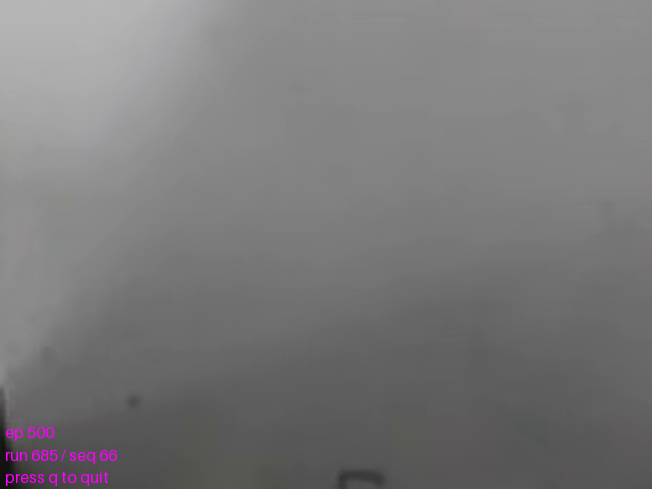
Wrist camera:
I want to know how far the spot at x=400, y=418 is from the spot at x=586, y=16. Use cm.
4 cm.
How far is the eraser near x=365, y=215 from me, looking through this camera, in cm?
9 cm.
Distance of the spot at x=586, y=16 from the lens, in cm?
8 cm.
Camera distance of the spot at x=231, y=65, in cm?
8 cm.
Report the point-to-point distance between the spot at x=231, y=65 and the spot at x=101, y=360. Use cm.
3 cm.
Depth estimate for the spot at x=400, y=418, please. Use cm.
9 cm.
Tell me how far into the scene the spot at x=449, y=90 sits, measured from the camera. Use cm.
8 cm.
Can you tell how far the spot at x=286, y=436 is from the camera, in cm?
9 cm.
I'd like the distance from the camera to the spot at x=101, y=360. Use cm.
9 cm.
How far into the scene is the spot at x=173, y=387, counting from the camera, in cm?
9 cm.
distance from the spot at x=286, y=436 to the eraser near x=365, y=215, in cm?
2 cm.
